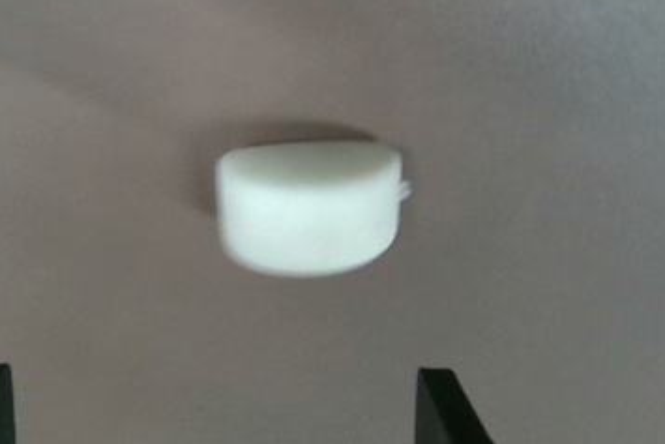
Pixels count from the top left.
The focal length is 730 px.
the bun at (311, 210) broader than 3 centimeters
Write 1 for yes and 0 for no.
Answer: 1
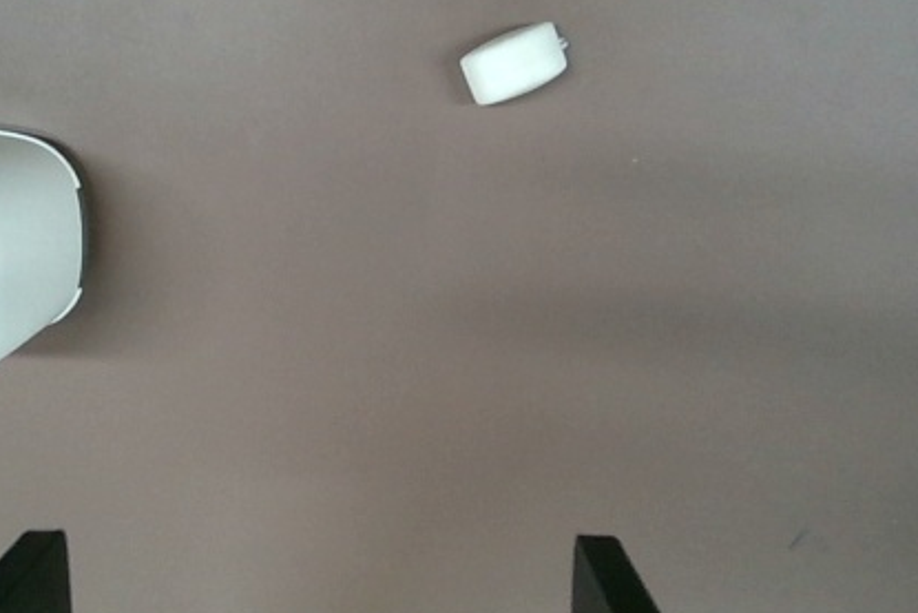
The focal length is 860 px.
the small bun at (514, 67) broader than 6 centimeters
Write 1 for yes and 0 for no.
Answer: 0
